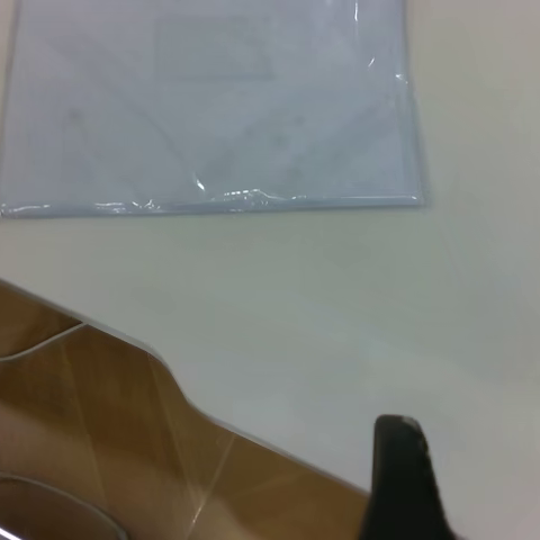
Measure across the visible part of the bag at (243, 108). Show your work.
True size ≈ 31.8 cm
Endpoints: (3, 108), (414, 108)
Apparent size = 414 - 3 = 411 px
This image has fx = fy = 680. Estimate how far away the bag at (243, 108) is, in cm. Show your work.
Distance from the camera = focal length * true size / apparent size = 680 * 31.8 / 411 = 52.6 cm
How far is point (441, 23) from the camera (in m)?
0.569
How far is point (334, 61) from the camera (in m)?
0.553
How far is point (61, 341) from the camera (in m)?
1.353
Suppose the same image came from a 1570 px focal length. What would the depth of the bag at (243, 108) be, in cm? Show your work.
Distance from the camera = focal length * true size / apparent size = 1570 * 31.8 / 411 = 121.5 cm
